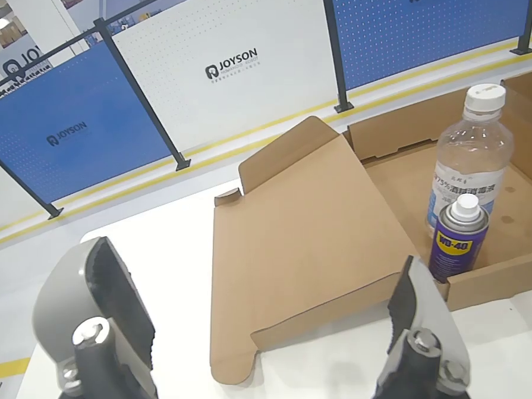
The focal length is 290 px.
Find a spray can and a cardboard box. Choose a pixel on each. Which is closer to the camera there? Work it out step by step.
Spray can: at (462, 223), depth ≈ 25.5 cm
Cardboard box: at (311, 247), depth ≈ 37.3 cm
Depths: 25.5 < 37.3
Answer: spray can
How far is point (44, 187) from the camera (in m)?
2.681
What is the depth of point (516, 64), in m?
2.015
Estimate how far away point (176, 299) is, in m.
0.441
